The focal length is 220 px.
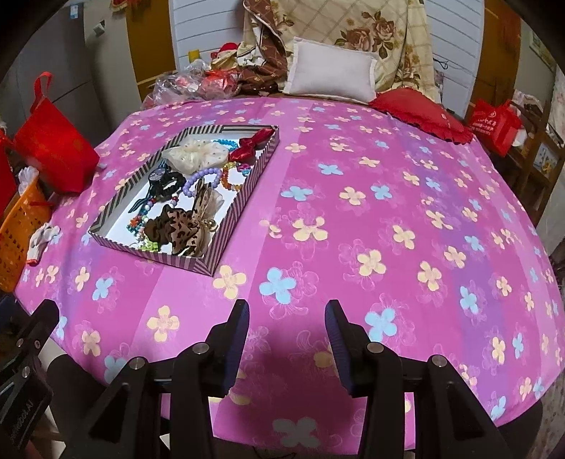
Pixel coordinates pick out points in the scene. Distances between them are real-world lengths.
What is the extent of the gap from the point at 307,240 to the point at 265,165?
17.0 cm

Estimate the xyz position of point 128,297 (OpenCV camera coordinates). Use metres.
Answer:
(-0.189, 0.079, 0.212)

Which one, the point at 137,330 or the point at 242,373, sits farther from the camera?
the point at 137,330

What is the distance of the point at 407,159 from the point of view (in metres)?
0.42

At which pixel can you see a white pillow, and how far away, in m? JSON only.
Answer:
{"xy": [331, 73], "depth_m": 0.782}

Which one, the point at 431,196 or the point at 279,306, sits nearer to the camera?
the point at 279,306

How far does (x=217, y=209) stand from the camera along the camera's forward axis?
0.30 m

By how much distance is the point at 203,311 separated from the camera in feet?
0.68

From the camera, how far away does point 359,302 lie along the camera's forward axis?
0.697ft

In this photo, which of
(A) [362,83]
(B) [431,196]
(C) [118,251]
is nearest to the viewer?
(C) [118,251]

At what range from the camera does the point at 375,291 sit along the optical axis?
0.722 ft

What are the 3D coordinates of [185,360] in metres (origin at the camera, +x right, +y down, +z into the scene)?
(-0.034, 0.045, 0.062)

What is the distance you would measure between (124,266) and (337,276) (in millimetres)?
277

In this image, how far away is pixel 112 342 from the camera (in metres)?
0.17

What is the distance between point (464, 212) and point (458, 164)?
24.5cm

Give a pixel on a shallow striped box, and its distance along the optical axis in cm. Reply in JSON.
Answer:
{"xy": [242, 196], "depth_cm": 28.8}

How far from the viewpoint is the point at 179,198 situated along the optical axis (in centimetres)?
32.4

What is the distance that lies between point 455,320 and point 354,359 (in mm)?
225

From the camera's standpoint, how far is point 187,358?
0.06 metres
